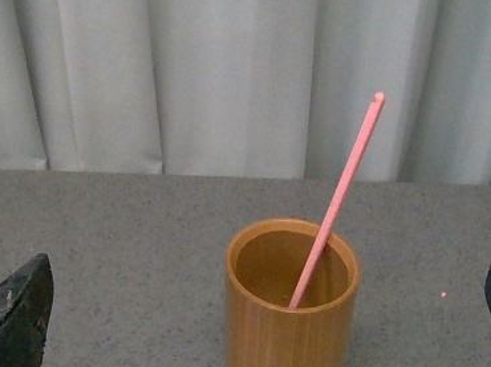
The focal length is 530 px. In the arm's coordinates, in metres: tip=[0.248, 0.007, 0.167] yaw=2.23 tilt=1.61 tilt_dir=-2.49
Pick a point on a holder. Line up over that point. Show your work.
Holder: at (291, 355)
Going straight down, the gripper lands: below the picture
Error right in the picture ≈ 0.031 m
Error up in the picture ≈ 0.139 m
Picture right, in the arm's axes = (cos(yaw), sin(yaw)) = (cos(2.23), sin(2.23)) = (-0.612, 0.790)
Picture up, in the arm's axes = (-sin(yaw), cos(yaw)) = (-0.790, -0.612)
Move = error right × picture right + error up × picture up = 0.031 × (-0.612, 0.790) + 0.139 × (-0.790, -0.612) = (-0.129, -0.061) m
New position = tip + move = (0.248, 0.007) + (-0.129, -0.061) = (0.119, -0.054) m
Length of the move = √((-0.129)² + (-0.061)²) = 0.143 m
Lined up before moving (within 0.02 m)? 0.143 ≥ 0.02, so no
